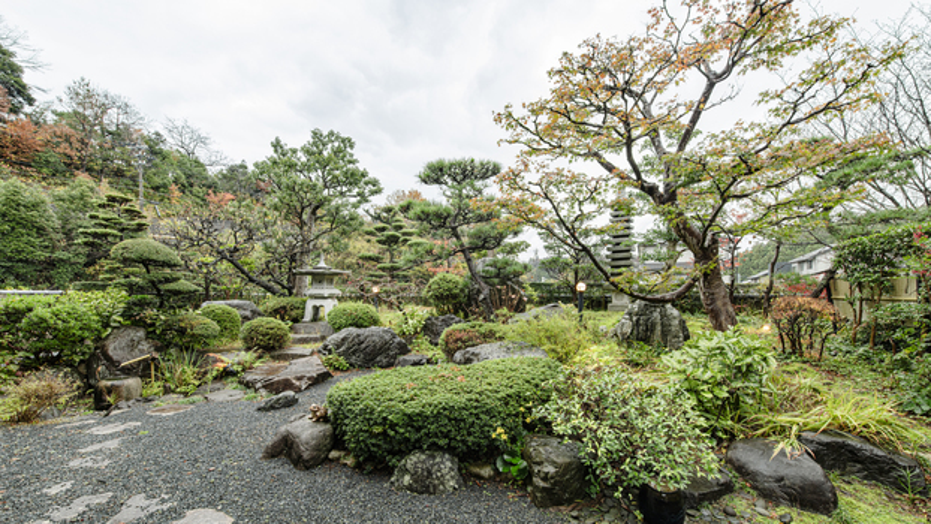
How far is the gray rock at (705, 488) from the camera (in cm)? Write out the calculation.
Endpoints: (684, 497), (731, 478)
True span ≈ 31.3 cm
Span in pixels = √((731 − 684)² + (497 − 478)²) = 51 px
Focal length ≈ 320 px
Distance = focal length × true span ÷ span in pixels = 320 × 31.3 ÷ 51 = 196.4 cm
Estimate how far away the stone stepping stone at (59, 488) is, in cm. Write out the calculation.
Endpoints: (42, 492), (73, 481)
True span ≈ 21.4 cm
Span in pixels = √((73 − 42)² + (492 − 481)²) = 33 px
Distance = focal length × true span ÷ span in pixels = 320 × 21.4 ÷ 33 = 207.5 cm
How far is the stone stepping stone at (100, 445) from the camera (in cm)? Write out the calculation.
Endpoints: (78, 451), (121, 440)
True span ≈ 37.3 cm
Span in pixels = √((121 − 78)² + (451 − 440)²) = 44 px
Distance = focal length × true span ÷ span in pixels = 320 × 37.3 ÷ 44 = 271.3 cm
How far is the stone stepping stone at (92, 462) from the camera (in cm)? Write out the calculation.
Endpoints: (70, 461), (110, 462)
True span ≈ 30.2 cm
Span in pixels = √((110 − 70)² + (462 − 461)²) = 40 px
Distance = focal length × true span ÷ span in pixels = 320 × 30.2 ÷ 40 = 241.6 cm
